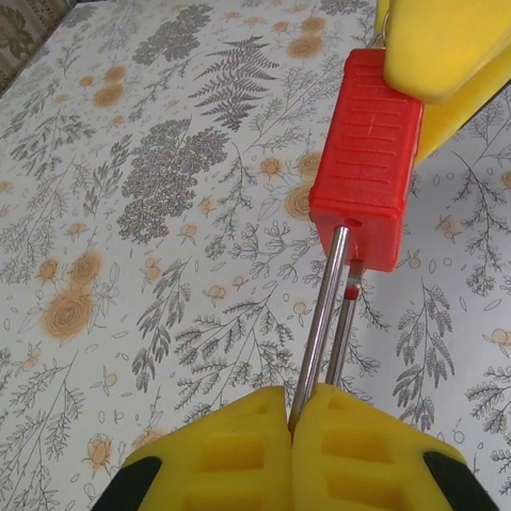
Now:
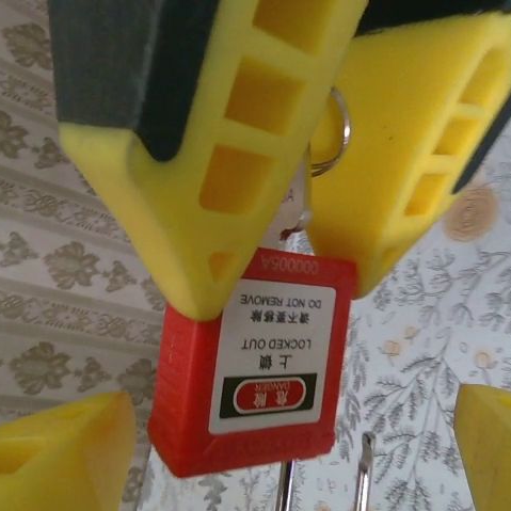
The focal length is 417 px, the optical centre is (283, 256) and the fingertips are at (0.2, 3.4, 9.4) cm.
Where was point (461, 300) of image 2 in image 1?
[290, 262]
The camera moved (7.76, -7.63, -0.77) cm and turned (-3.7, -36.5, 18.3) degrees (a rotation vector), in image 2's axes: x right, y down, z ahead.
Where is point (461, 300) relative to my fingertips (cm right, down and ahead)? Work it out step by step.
In image 1: (290, 262)
Lens distortion: small
Without the rotation = (290, 262) rotated by (3.7, 36.5, -18.3) degrees = (594, 178)
Shift in x = 594 − 461 = 133 px
Pixels from centre = 594 − 283 = 311 px
Depth = (focal length × move right − pixels from centre × move ahead) ÷ shift = (417 × 7.76 − 311 × (-0.77)) ÷ 133 = (3235.92 − (-239.47)) ÷ 133 = 3475.39 ÷ 133 = 26.1 cm
Right of the camera = (x − centre x) × depth ÷ focal length = (461 − 283) × 26.1 ÷ 417 = 11.1 cm
Down from the camera = (y − centre y) × depth ÷ focal length = (300 − 256) × 26.1 ÷ 417 = 2.8 cm
Offset = (right, down, depth) − fingertips = (11.1, 2.8, 26.1) − (0.2, 3.4, 9.4) = (10.9, -0.6, 16.7) cm
Between the fingers? no
